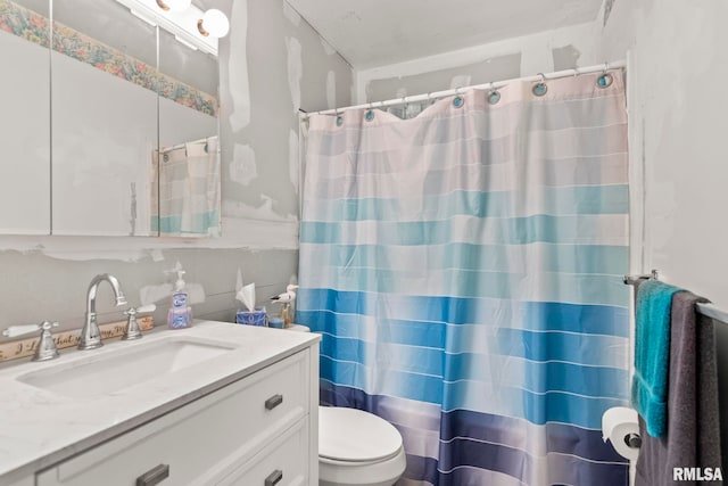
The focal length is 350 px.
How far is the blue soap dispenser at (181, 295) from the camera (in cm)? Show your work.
Edges: (179, 262), (179, 328)
Real span ≈ 22.4 cm
Span in pixels = 328 − 262 = 66 px
Distance = focal length × real span ÷ span in pixels = 350 × 22.4 ÷ 66 = 118.8 cm
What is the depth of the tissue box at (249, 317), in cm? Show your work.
Edges: (235, 317), (268, 317)
Real span ≈ 13.2 cm
Span in pixels = 268 − 235 = 33 px
Distance = focal length × real span ÷ span in pixels = 350 × 13.2 ÷ 33 = 140.0 cm
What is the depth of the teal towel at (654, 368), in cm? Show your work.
Edges: (667, 283), (650, 435)
Real span ≈ 34.2 cm
Span in pixels = √((667 − 650)² + (435 − 283)²) = 153 px
Distance = focal length × real span ÷ span in pixels = 350 × 34.2 ÷ 153 = 78.2 cm
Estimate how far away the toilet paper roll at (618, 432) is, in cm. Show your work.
Edges: (624, 406), (624, 458)
Real span ≈ 15.6 cm
Span in pixels = 458 − 406 = 52 px
Distance = focal length × real span ÷ span in pixels = 350 × 15.6 ÷ 52 = 105.0 cm
